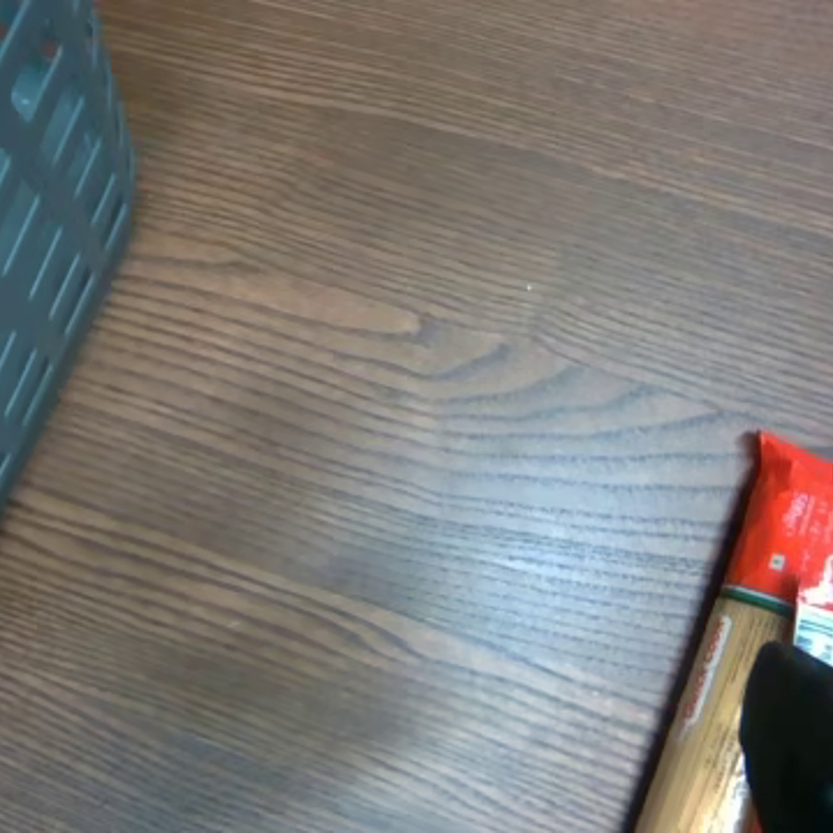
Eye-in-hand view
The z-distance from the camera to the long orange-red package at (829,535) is 27.4 cm.
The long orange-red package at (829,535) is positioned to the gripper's right.
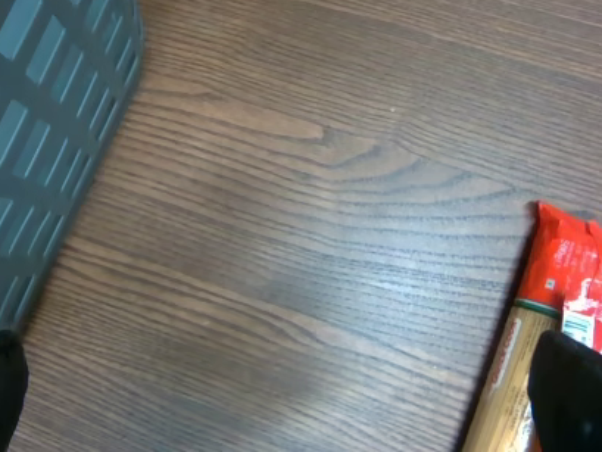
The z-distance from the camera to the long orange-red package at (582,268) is 27.6 cm.
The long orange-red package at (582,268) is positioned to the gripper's right.
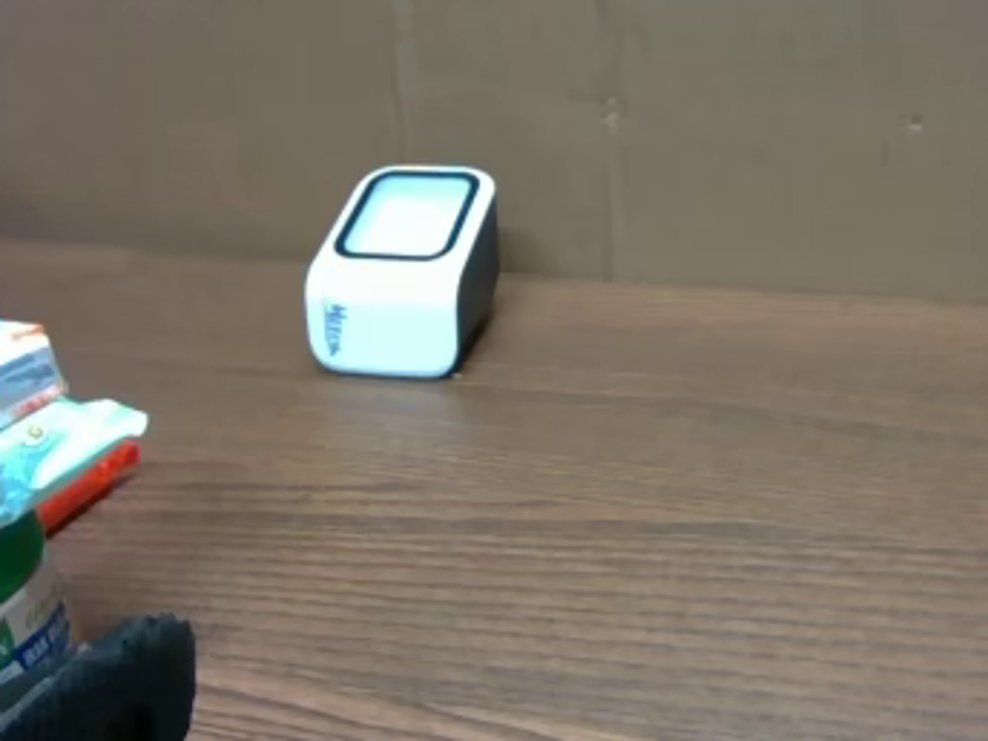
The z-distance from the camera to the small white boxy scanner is 52.0 cm.
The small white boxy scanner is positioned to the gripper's left.
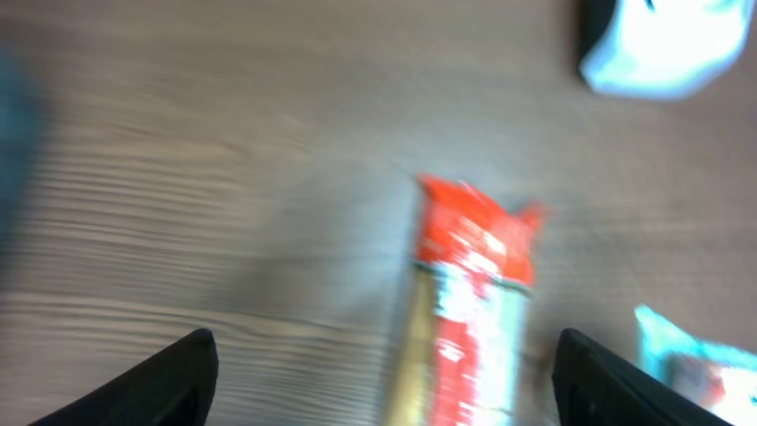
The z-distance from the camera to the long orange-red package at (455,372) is 24.6 cm.
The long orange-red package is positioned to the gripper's right.
